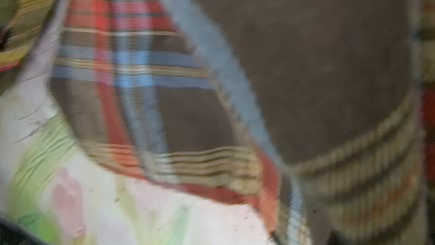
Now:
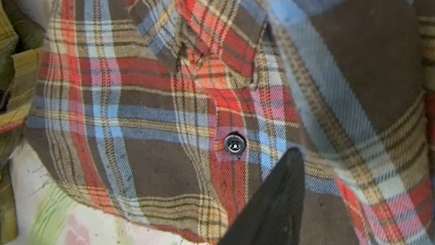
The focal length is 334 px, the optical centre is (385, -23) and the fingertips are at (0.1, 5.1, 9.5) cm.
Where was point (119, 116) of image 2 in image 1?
[150, 63]
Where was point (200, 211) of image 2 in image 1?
[236, 165]
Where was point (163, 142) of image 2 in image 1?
[198, 90]
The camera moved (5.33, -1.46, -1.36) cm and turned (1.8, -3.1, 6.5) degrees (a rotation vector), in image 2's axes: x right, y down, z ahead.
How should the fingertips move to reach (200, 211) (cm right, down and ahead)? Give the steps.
Match in image 1: (236, 165)
Lens distortion: small
With the camera's turn undone = (236, 165) rotated by (-1.8, 3.1, -6.5) degrees = (277, 190)
Parallax in x = 277 - 200 = 77 px
Pixels from centre = 277 - 385 = -108 px
Depth = (focal length * move right - pixels from centre * move ahead) / parallax = (334 * 5.33 - (-108) * (-1.36)) / 77 = (1780.22 - 146.88) / 77 = 1633.34 / 77 = 21.2 cm
Right of the camera ≈ -11.8 cm
Down from the camera ≈ 13.9 cm
Offset = (right, down, depth) - fingertips = (-11.8, 13.9, 21.2) - (0.1, 5.1, 9.5) = (-11.9, 8.8, 11.7) cm
If I closed now, would that point be between the fingertips? no
